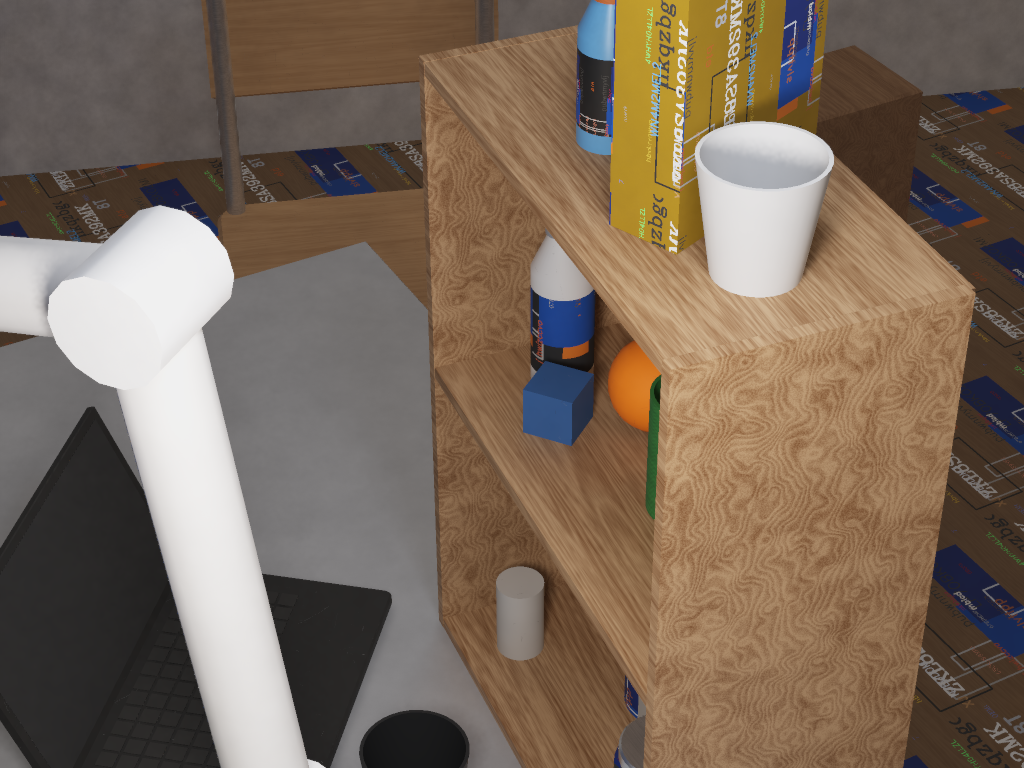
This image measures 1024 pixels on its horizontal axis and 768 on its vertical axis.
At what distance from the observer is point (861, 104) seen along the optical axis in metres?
3.068

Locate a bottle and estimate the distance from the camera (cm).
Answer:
(560, 311), 169.2 cm

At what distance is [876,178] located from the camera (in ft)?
10.355

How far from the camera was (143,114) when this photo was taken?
159.95 inches

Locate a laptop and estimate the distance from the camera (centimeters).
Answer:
(125, 636), 189.3 centimeters

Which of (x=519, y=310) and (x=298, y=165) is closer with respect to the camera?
(x=519, y=310)

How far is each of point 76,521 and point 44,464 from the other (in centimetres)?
31.4

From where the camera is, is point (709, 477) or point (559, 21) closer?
point (709, 477)

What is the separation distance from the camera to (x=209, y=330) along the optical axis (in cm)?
234.7

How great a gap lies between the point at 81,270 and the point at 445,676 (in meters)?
0.794

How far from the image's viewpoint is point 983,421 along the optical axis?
343.5 cm

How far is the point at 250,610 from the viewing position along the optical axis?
1352mm

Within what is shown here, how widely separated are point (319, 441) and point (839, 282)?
0.937 metres

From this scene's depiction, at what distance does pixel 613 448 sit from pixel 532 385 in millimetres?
83

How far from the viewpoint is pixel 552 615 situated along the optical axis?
194.8 cm

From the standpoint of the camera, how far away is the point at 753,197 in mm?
1280

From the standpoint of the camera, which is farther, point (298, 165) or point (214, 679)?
point (298, 165)

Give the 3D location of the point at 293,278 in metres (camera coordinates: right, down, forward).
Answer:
(-0.256, -0.124, 2.431)

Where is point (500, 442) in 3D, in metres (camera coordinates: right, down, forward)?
(-0.009, 0.048, 1.688)
